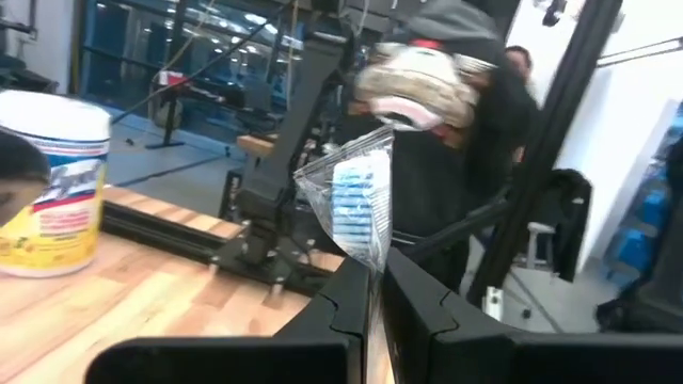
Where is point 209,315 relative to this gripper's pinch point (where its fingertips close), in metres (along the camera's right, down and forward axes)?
(-0.185, 0.138, 0.340)

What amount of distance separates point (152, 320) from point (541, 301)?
3.358 metres

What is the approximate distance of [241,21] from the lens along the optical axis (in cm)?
418.1

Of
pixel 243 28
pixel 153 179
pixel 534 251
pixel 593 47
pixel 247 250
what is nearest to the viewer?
pixel 593 47

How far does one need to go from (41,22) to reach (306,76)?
4861 millimetres

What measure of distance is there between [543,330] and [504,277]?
8.224 ft

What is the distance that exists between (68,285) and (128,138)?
440.4cm

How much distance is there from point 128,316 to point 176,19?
4712mm

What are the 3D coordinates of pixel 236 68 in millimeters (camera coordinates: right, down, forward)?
(-1335, -1577, 4284)

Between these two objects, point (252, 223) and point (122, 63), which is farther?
point (122, 63)

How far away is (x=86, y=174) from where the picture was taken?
0.422 meters

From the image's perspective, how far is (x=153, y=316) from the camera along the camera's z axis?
1.374 feet

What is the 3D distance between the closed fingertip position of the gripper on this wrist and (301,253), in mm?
540

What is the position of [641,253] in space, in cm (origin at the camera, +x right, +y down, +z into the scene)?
(320.1, 62.2, 366.4)

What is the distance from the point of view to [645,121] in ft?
11.436

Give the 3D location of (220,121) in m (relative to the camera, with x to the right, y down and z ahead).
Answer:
(-1.634, -0.986, 4.571)

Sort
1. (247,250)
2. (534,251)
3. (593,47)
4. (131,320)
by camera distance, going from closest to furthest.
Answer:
(131,320)
(593,47)
(247,250)
(534,251)

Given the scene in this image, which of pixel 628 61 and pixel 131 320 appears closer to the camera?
pixel 131 320

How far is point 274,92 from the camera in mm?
4162

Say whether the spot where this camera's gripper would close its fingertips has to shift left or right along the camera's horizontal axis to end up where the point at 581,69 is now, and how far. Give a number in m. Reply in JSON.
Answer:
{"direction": "right", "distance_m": 0.301}

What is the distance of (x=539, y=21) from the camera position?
3.857 metres

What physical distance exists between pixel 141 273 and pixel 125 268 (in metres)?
0.025

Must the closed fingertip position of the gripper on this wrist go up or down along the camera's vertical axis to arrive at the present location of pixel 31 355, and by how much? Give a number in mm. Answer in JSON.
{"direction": "down", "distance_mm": 133}

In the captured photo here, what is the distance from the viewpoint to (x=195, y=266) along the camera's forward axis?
551 mm

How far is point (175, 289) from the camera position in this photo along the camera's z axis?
480 millimetres

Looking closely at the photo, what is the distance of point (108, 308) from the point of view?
409 mm

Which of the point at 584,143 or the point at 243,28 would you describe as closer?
the point at 584,143
